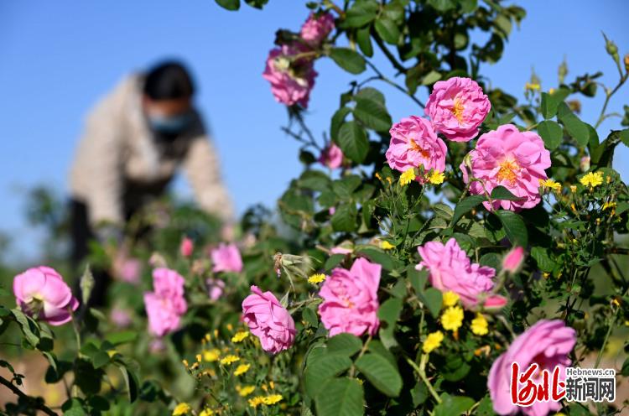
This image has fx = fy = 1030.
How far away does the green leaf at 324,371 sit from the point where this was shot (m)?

around 0.89 m

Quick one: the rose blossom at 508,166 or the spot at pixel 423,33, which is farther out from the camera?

the spot at pixel 423,33

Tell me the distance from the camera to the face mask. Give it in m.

around 3.29 m

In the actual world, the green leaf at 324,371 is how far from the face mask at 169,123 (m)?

around 2.49 m

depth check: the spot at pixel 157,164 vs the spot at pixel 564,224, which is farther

the spot at pixel 157,164

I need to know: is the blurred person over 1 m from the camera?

yep

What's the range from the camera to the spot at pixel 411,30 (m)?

around 1.31 m

